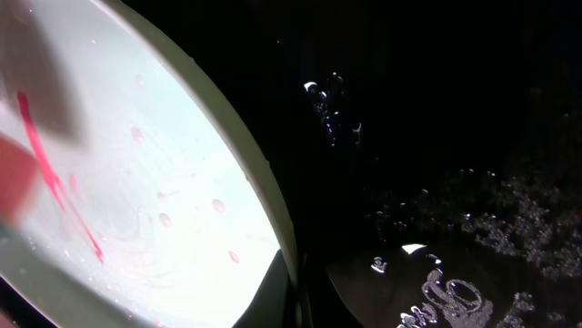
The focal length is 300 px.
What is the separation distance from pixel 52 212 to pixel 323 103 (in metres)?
0.15

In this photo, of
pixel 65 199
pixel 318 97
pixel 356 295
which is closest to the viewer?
pixel 318 97

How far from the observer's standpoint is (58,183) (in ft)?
0.45

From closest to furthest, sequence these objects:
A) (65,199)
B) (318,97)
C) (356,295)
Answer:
(318,97) → (356,295) → (65,199)

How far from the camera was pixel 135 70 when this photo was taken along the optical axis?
0.09 meters

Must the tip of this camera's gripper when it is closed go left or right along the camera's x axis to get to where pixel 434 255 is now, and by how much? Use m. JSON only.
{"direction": "right", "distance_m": 0.043}

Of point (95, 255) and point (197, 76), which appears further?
point (95, 255)

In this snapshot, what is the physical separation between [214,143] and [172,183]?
0.03 metres

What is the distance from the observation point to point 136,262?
0.14m

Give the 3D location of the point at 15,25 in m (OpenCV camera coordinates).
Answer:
(-0.099, -0.050, 0.107)

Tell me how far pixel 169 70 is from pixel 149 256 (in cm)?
9.0

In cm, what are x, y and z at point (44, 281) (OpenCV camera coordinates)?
(-13.9, 6.7, 16.6)

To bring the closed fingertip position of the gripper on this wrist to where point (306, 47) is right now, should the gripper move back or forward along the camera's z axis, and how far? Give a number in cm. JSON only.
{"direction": "back", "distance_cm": 2.2}

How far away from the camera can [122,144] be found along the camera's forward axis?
0.11 m

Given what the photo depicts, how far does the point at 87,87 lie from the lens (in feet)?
0.33

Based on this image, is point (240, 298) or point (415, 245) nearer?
point (415, 245)

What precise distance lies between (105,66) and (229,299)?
0.327 ft

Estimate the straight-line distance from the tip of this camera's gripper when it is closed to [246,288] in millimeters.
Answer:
31

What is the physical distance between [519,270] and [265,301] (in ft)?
0.23

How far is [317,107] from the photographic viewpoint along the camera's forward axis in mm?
79

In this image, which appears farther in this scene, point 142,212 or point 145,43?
point 142,212

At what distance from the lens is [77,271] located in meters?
0.17

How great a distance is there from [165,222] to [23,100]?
77mm

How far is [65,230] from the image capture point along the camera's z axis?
0.505 feet

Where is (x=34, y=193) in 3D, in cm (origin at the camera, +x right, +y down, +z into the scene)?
(-13.0, 1.6, 15.0)

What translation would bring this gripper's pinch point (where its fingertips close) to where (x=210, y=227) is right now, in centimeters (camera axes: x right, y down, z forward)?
(-2.8, -1.1, 1.3)

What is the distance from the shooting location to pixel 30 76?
11.1 centimetres
